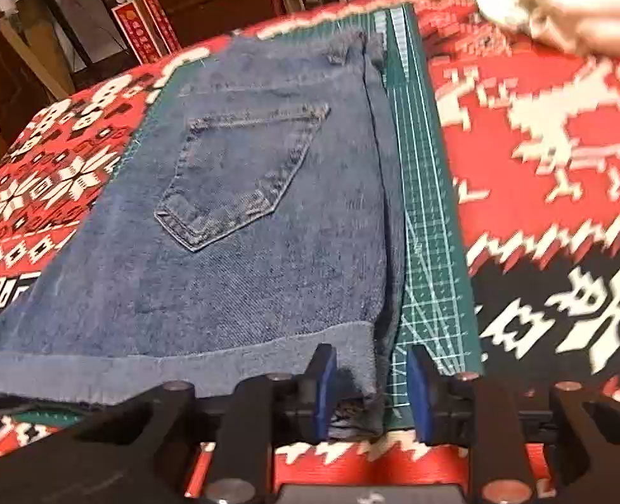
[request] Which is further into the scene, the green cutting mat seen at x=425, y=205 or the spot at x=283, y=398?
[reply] green cutting mat seen at x=425, y=205
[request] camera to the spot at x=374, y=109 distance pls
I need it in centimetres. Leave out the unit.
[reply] 31.0
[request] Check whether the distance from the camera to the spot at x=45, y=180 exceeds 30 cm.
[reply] yes
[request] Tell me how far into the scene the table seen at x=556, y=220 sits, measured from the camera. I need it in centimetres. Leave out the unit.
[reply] 22.3
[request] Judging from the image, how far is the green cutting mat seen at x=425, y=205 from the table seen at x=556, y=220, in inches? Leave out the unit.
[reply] 2.9
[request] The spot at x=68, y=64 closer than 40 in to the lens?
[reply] no
